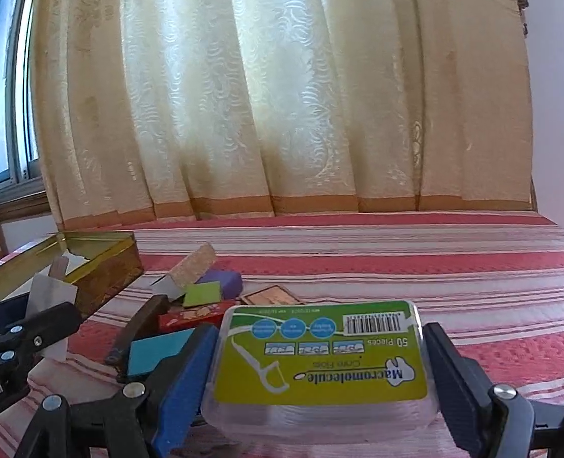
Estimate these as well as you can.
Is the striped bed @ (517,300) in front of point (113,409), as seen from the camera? Nope.
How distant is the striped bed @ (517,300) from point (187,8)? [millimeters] Roughly 678 millimeters.
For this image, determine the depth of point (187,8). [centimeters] I'd say 46.5 centimeters.
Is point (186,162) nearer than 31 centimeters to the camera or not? Nope.
